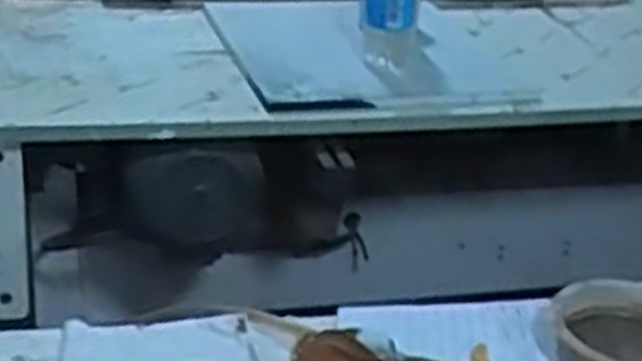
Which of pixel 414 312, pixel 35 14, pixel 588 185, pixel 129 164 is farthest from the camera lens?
pixel 588 185

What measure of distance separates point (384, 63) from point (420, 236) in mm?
568

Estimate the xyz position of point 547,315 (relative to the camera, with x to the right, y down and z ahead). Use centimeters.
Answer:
(18.6, 11.1, 90.9)

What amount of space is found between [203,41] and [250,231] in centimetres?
41.4

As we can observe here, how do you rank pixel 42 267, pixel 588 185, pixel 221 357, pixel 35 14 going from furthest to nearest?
pixel 588 185 → pixel 42 267 → pixel 35 14 → pixel 221 357

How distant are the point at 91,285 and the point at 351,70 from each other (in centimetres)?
65.5

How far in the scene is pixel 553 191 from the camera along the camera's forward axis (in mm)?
1904

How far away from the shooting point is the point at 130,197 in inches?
51.62

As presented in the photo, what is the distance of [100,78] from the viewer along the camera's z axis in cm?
127.4

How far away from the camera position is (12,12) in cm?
144.9

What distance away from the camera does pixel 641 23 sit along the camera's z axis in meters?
1.640

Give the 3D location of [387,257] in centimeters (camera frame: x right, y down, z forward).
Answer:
(11.2, 13.0, 186.1)

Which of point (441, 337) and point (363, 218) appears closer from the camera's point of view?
point (441, 337)

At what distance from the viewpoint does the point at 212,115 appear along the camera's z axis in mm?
1222

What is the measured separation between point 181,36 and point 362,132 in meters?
0.277

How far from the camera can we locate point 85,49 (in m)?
1.317

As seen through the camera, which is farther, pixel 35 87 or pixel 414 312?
pixel 35 87

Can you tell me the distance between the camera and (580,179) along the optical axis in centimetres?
190.8

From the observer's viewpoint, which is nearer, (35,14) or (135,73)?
(135,73)

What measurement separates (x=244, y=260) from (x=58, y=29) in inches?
21.24

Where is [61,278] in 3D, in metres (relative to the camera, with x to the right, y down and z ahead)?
(-0.407, 0.154, 1.725)

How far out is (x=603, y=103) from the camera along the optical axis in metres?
1.355

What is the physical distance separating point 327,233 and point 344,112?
0.495 metres
